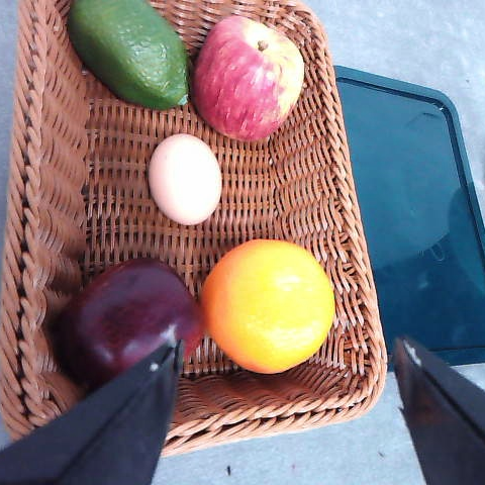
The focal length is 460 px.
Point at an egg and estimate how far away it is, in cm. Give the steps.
Pixel: (184, 176)
Edges: (184, 134), (184, 224)
Apparent size = 224 − 134 = 90 px
True size ≈ 5.6 cm
Distance = focal length × true size ÷ apparent size = 460 × 5.6 ÷ 90 = 28.6 cm
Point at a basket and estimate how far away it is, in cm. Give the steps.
Pixel: (83, 212)
Edges: (6, 227), (361, 227)
Apparent size = 361 − 6 = 355 px
True size ≈ 19.5 cm
Distance = focal length × true size ÷ apparent size = 460 × 19.5 ÷ 355 = 25.3 cm
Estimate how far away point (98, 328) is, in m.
0.208
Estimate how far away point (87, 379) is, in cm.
21.7
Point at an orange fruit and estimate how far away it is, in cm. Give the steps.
Pixel: (267, 295)
Edges: (229, 251), (307, 356)
Apparent size = √((307 − 229)² + (356 − 251)²) = 131 px
True size ≈ 7.3 cm
Distance = focal length × true size ÷ apparent size = 460 × 7.3 ÷ 131 = 25.6 cm
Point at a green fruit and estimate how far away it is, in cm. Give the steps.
Pixel: (121, 37)
Edges: (79, 54), (186, 54)
Apparent size = 186 − 79 = 107 px
True size ≈ 6.5 cm
Distance = focal length × true size ÷ apparent size = 460 × 6.5 ÷ 107 = 27.9 cm
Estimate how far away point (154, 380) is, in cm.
10.3
